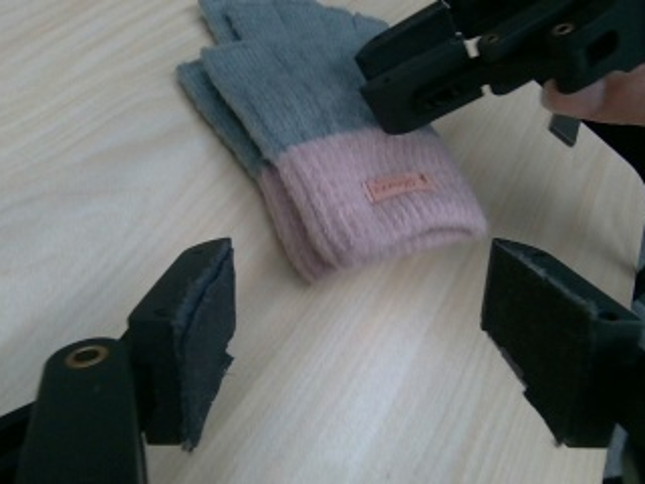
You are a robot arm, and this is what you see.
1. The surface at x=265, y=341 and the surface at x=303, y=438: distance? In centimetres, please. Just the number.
3.7
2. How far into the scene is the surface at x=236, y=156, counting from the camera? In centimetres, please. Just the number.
18.7
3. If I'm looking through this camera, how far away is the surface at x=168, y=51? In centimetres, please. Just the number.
20.3
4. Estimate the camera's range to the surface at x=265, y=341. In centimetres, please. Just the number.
16.4
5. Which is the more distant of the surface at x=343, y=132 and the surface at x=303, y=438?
surface at x=343, y=132
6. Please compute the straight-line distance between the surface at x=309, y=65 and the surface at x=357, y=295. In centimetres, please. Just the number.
11.5
